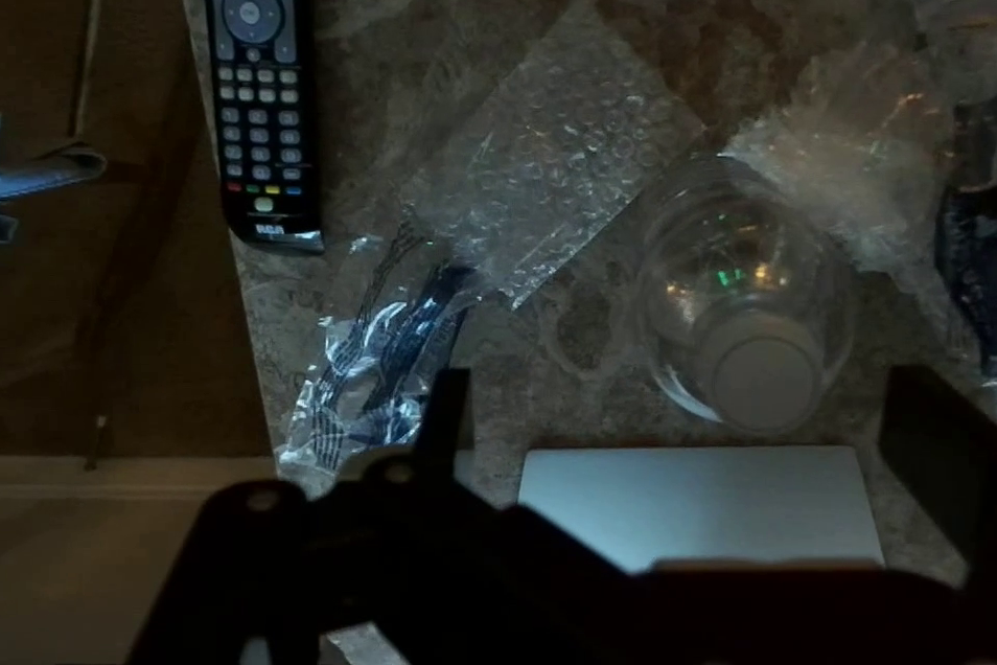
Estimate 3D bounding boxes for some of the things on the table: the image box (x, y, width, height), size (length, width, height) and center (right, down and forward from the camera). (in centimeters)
1. clear plastic cup: [634, 158, 221, 275]; [6.3, 5.1, 19.8]; [7.9, -3.5, 26.4] cm

